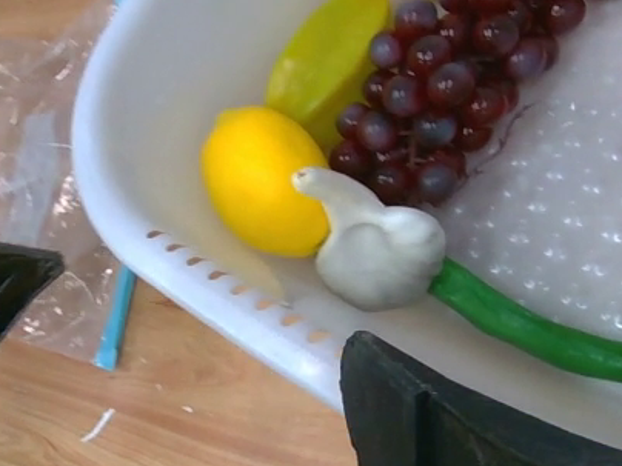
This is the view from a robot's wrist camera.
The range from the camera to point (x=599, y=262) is 0.34 metres.
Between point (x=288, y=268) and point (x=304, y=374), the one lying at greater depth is point (x=288, y=268).
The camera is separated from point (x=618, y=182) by 0.35 metres.
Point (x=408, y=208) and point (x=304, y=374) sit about 0.12 metres from each other.
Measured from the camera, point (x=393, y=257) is 0.33 metres away.
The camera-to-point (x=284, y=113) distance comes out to 0.36 metres.
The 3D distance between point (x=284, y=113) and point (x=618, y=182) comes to 0.16 metres.
